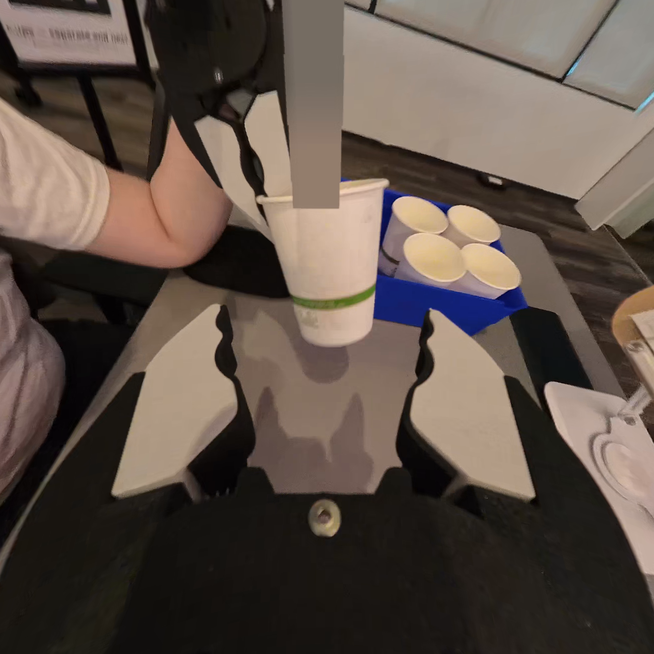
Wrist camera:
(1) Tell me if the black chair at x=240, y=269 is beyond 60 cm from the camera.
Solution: Nope.
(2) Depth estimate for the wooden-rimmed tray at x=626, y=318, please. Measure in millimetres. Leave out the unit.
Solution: 339
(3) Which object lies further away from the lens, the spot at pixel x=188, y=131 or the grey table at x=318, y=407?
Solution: grey table at x=318, y=407
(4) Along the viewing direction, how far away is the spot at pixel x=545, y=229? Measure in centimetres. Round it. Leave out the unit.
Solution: 238
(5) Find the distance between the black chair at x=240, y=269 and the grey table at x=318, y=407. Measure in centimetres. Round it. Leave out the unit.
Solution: 23
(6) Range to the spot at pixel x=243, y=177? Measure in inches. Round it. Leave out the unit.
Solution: 7
